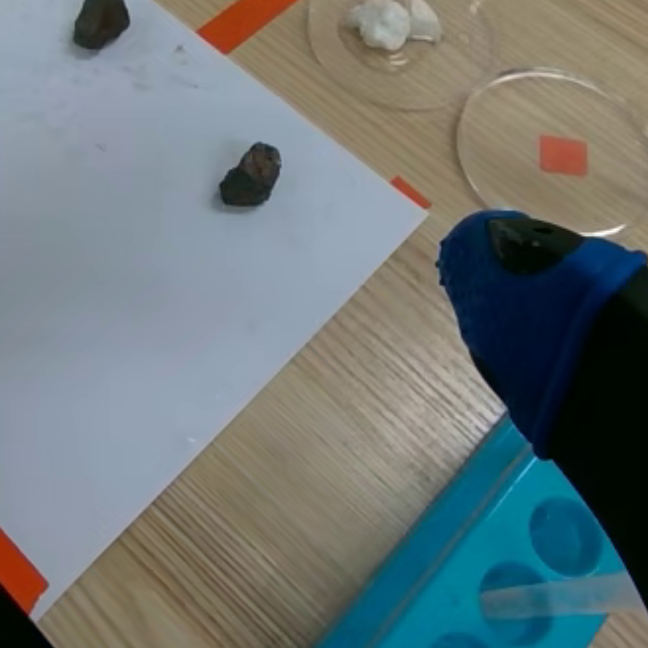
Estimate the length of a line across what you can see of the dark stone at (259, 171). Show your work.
True size ≈ 2.9 cm
Edge pixels: (230, 205), (277, 152)
Apparent size = √((277 - 230)² + (205 - 152)²) = 71 px
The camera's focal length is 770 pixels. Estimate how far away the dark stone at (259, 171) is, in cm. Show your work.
Distance from the camera = focal length × true size / apparent size = 770 × 2.9 / 71 = 31.5 cm
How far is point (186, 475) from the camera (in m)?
0.272
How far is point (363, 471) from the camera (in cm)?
27.6
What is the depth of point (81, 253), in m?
0.310
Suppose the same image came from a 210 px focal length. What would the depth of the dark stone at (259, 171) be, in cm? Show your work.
Distance from the camera = focal length × true size / apparent size = 210 × 2.9 / 71 = 8.6 cm
